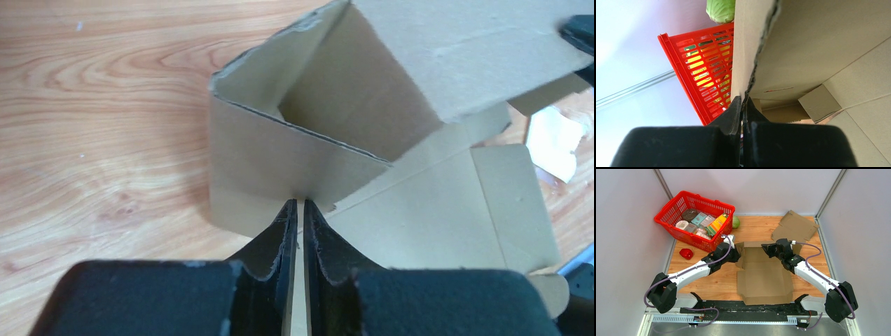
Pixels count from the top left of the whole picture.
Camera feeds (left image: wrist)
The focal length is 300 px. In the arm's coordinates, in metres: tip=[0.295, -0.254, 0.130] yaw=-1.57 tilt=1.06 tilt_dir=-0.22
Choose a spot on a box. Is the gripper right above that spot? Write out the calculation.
Box: pixel (406, 63)
Where the gripper would land: (247, 206)
Offset right in the picture ~ 0.013 m
Offset up in the picture ~ 0.048 m
Picture right, in the arm's axes = (cos(yaw), sin(yaw)) = (cos(-1.57), sin(-1.57)) = (0.001, -1.000)
Picture up, in the arm's axes = (-sin(yaw), cos(yaw)) = (1.000, 0.001)
Move = offset right * picture right + offset up * picture up = 0.013 * (0.001, -1.000) + 0.048 * (1.000, 0.001) = (0.048, -0.013) m
Goal = tip + move = (0.295, -0.254) + (0.048, -0.013) = (0.343, -0.267) m
Length of the move = sqrt(0.048**2 + (-0.013)**2) = 0.050 m
Lined up (within 0.02 m)? 0.050 >= 0.02, so no
